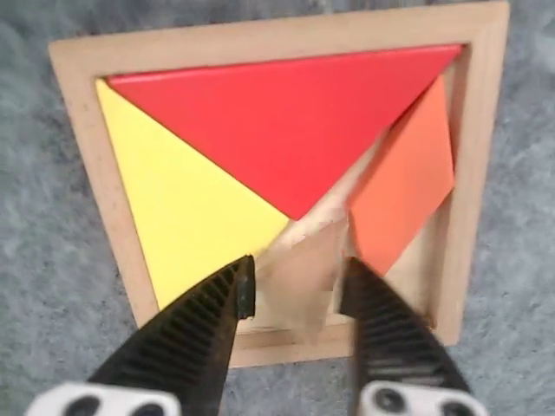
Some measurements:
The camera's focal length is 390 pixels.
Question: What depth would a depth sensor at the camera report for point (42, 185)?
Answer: 12.7 centimeters.

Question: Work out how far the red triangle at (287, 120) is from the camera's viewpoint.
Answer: 11.3 centimeters.

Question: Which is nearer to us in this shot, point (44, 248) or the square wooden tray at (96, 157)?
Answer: The square wooden tray at (96, 157).

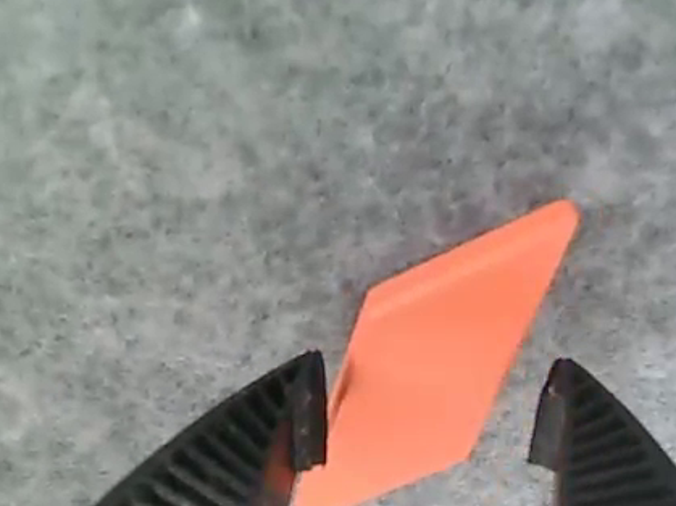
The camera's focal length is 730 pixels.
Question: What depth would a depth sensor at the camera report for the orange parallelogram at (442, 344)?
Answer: 11.8 centimeters.

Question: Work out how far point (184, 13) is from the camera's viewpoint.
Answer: 10.8 centimeters.

